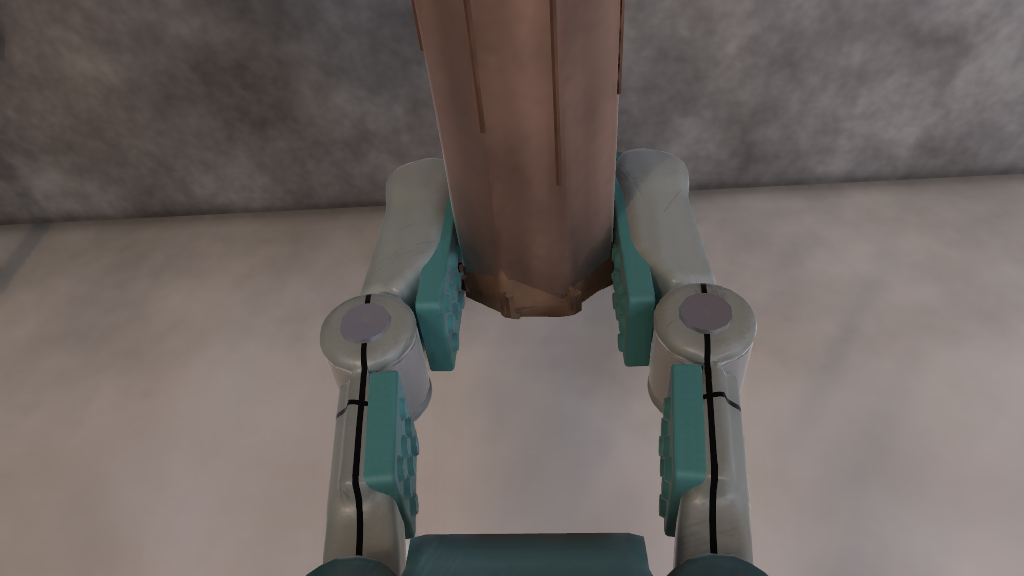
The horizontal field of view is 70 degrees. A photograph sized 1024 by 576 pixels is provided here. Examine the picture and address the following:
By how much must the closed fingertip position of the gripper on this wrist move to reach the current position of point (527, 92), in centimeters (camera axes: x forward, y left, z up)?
(-3.3, 0.2, 1.4)

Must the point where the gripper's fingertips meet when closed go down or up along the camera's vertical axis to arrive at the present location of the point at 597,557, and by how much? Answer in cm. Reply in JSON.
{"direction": "down", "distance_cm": 3.2}

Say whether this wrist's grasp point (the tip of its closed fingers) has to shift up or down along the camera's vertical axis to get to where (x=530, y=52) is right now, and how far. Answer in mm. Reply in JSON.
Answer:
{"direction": "up", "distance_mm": 18}

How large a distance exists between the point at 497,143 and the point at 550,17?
17 millimetres

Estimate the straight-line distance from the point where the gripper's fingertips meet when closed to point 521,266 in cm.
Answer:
1.5

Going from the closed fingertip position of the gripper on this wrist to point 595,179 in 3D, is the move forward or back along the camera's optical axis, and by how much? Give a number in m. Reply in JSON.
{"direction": "back", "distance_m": 0.020}

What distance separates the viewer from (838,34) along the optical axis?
1.084 m

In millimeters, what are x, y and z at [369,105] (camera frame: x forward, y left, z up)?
(1196, 231, 296)

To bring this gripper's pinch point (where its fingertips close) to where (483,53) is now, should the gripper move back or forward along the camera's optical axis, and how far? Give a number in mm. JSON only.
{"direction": "back", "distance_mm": 36}

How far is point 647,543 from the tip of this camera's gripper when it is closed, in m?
0.813

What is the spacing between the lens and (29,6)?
1094 mm

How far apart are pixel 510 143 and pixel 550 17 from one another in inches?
0.66

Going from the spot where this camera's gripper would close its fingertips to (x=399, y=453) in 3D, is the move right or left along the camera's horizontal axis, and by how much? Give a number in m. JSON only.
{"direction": "left", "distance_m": 0.017}

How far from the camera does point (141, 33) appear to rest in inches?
44.05

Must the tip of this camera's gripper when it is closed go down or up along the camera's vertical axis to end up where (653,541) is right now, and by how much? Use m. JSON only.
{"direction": "down", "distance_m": 0.304}

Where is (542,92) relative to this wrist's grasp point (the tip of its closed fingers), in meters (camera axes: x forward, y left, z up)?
(-0.033, 0.000, 0.014)

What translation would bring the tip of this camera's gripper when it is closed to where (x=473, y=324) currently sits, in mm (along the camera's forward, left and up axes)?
(1002, 63, -65)

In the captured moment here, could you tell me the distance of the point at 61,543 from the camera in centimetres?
92.5

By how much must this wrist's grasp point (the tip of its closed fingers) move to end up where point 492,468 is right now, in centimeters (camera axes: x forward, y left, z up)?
(82.5, 2.9, -24.0)

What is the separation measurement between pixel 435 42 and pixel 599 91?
0.021 meters
